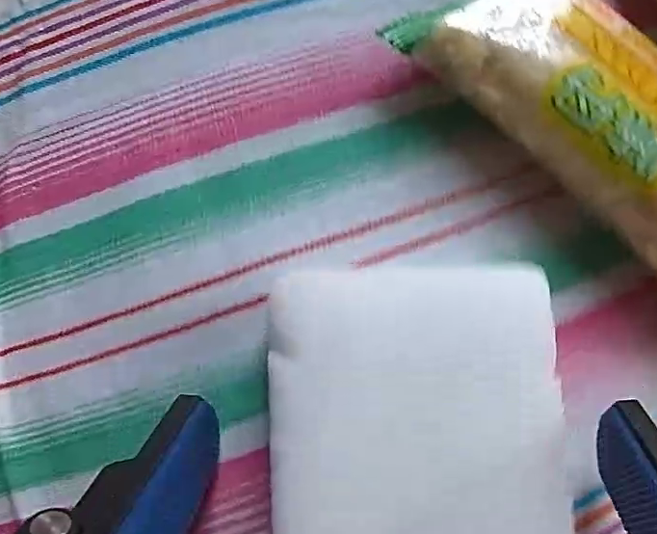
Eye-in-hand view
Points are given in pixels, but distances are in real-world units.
d(pixel (2, 326), pixel (650, 268)) - 0.161 meters
depth to pixel (153, 392) - 0.125 meters
pixel (650, 268) range from camera - 0.132 meters
further back: pixel (31, 310) or pixel (643, 454) - pixel (31, 310)
pixel (153, 392) to pixel (643, 454) straight line - 0.100 meters
